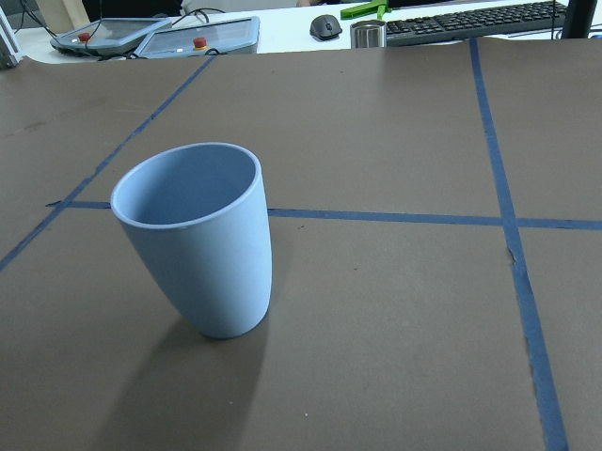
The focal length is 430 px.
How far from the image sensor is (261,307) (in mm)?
274

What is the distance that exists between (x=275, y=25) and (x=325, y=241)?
0.995m

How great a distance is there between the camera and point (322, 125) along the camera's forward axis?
1.599 ft

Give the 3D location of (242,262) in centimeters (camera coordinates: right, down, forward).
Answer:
(-3.2, 2.1, 23.3)

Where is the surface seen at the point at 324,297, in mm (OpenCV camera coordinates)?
(15, 50, 295)

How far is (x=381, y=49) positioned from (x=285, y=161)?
12.61 inches

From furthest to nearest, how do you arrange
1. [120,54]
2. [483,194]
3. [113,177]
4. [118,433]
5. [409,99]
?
[120,54], [409,99], [113,177], [483,194], [118,433]

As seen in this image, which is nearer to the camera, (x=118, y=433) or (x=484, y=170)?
(x=118, y=433)

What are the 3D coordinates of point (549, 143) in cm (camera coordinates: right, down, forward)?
(23.1, -7.5, 40.4)

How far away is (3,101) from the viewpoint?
677 mm

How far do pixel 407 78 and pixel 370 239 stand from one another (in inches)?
12.19

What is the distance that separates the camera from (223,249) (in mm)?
218

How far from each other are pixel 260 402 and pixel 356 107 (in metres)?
0.368

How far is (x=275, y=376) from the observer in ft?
0.833

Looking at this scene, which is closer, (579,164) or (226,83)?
(579,164)

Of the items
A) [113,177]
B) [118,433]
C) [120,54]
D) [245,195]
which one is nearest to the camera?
[245,195]

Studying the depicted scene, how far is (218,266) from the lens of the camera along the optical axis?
22.4 centimetres

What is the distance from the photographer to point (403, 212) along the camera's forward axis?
1.157 ft

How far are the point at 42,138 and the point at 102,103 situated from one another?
102 millimetres

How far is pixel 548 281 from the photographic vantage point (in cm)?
28.2

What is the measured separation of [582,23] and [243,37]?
68.9cm

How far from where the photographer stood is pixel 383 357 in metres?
0.254

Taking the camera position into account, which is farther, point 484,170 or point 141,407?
point 484,170
